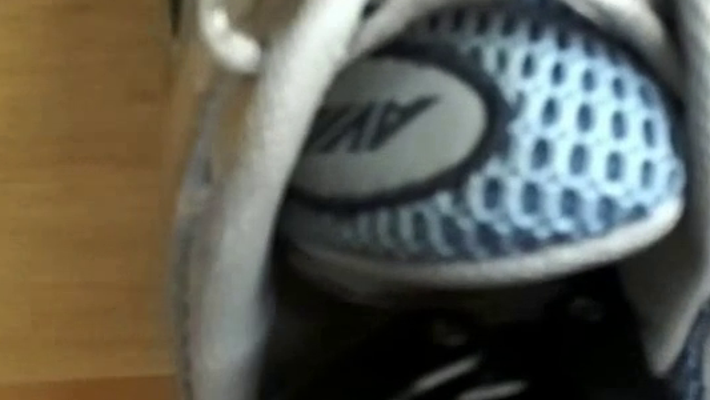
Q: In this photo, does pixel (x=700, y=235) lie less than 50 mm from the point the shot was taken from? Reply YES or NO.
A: NO
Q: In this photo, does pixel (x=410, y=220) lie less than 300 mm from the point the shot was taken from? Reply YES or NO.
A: YES
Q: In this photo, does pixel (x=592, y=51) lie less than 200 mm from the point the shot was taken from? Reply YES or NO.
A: YES
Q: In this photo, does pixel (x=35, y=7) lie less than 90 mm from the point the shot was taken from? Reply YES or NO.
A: NO
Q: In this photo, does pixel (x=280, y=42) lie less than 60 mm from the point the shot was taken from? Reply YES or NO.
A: NO
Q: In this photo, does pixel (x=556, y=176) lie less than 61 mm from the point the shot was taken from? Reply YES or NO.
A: NO
